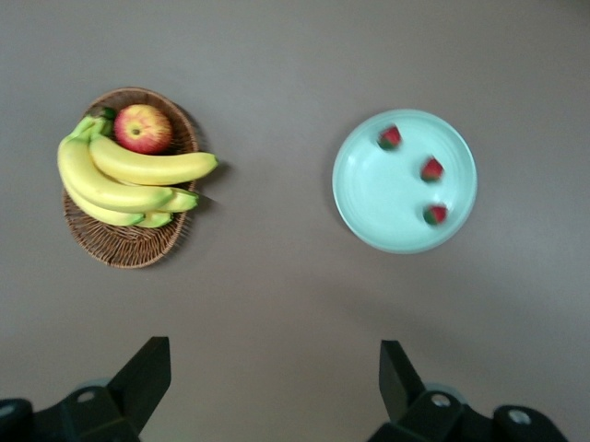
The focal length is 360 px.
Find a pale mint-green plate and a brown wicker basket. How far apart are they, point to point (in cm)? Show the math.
Pale mint-green plate: pixel (382, 198), depth ≈ 53.4 cm
Brown wicker basket: pixel (129, 249), depth ≈ 58.0 cm
Difference in the image plane ≈ 40.8 cm
Depth difference = 58.0 − 53.4 = 4.6 cm
Straight-line distance = √(difference in the image plane² + depth difference²) = √(40.8² + 4.6²) = 41.1 cm
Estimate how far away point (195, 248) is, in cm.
58.1
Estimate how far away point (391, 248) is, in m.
0.52
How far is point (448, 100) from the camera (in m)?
0.51
